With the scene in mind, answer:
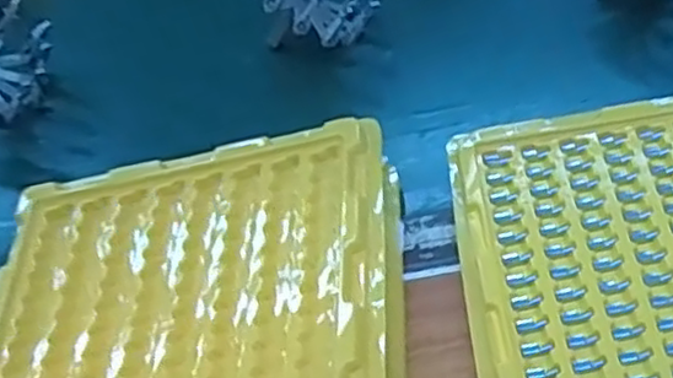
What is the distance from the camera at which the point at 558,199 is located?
0.509 meters

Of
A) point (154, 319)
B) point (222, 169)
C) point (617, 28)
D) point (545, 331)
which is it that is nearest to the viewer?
point (545, 331)

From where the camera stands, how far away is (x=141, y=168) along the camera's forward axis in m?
0.586

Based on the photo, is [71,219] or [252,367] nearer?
[252,367]

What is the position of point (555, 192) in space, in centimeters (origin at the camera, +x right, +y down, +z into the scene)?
(14.8, 0.1, 51.3)

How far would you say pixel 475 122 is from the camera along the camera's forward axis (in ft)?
2.005

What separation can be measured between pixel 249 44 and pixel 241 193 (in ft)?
0.809

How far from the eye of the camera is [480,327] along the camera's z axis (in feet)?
1.521

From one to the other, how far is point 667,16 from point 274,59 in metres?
0.349

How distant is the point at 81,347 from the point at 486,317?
247 mm

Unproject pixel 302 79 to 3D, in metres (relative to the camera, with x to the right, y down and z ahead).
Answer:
(-0.025, -0.096, 0.725)

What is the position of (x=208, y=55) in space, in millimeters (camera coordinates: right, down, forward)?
(-108, -117, 756)

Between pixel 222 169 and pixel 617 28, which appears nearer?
pixel 222 169

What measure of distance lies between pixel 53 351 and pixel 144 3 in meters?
0.381

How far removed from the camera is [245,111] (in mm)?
728

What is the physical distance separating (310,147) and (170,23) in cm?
29.2

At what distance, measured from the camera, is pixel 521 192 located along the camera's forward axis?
51.9 centimetres

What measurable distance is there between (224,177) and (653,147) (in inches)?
11.63

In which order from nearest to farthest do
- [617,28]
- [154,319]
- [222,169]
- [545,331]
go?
1. [545,331]
2. [154,319]
3. [222,169]
4. [617,28]

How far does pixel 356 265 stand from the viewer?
0.468 metres

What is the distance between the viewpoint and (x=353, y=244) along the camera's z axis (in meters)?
0.474

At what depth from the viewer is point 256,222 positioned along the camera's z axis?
1.710ft

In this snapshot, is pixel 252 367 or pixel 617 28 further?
pixel 617 28
